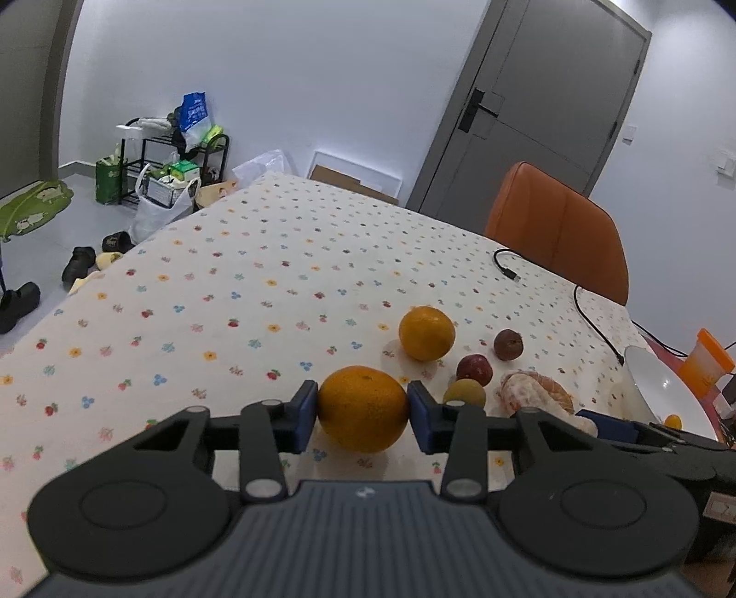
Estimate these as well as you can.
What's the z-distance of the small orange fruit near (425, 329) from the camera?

21.9 cm.

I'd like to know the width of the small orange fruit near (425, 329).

3.8 cm.

